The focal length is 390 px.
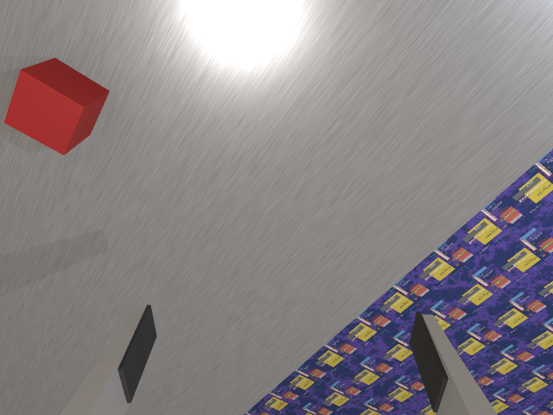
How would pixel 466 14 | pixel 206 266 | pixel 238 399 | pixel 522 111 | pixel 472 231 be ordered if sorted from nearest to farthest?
pixel 466 14 → pixel 522 111 → pixel 206 266 → pixel 238 399 → pixel 472 231

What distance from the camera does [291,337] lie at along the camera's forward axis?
311mm

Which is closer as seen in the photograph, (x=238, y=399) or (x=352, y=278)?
(x=352, y=278)

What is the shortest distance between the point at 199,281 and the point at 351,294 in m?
0.112

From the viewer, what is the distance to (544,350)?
1273 mm

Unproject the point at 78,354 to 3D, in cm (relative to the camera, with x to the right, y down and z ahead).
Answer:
(-16.9, 12.5, 33.1)

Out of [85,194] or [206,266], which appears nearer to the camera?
[85,194]

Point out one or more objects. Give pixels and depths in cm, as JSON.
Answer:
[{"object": "block", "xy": [55, 105], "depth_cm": 18.8}]

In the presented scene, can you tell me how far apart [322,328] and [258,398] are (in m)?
0.106

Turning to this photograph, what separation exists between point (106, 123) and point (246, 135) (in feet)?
0.267

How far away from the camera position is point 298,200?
246 mm

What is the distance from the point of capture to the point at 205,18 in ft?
0.639

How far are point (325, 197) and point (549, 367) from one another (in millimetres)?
1495

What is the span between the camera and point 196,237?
10.39 inches

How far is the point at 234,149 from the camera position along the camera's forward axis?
0.230 m

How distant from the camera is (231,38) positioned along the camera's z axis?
0.199 m

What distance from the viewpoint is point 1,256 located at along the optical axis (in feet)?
0.913

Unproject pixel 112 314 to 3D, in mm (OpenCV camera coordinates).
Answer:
(-129, 84, 305)
